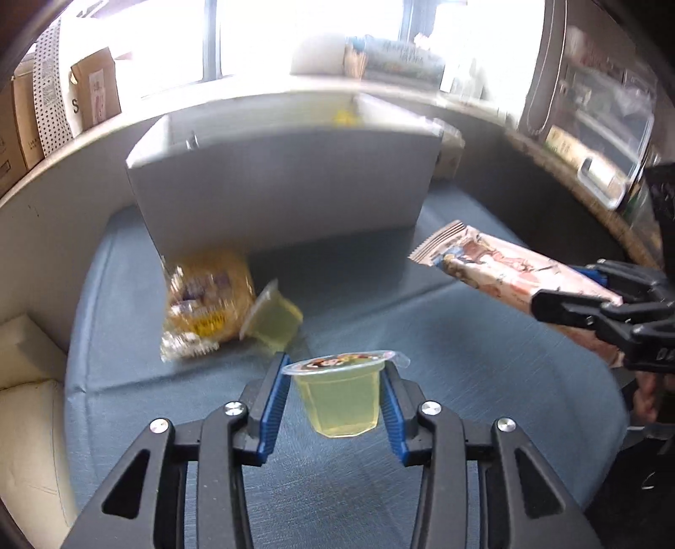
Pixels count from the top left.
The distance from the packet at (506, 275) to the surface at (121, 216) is 18.5 inches.
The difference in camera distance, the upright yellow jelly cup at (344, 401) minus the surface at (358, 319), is -4.6 inches.
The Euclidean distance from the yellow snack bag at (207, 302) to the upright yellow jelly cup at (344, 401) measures 5.5 inches.
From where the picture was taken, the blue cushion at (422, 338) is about 7.9 inches away.
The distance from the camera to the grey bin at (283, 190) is 7.9 inches.
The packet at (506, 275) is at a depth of 5.5 inches.
